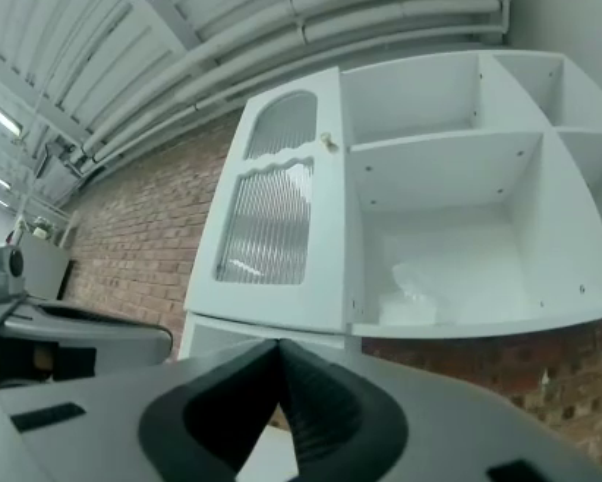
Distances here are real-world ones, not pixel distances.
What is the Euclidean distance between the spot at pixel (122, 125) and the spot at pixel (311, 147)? 205.4 centimeters
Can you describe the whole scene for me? A gripper with dark fingers is in front of a white cabinet that has a ribbed-glass door and open shelves. Behind it is a brick wall, with white pipes running along a ribbed ceiling. Part of some other equipment shows at the left edge.
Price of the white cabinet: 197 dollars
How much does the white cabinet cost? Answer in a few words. 197 dollars
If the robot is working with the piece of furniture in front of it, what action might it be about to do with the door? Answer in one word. Opening
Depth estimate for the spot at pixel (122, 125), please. 142.8 centimeters
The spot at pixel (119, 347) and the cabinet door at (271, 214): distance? 32.2 centimeters
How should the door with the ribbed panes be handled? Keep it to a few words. Pull gently by the knob
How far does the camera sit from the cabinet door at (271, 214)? 39.0 centimeters
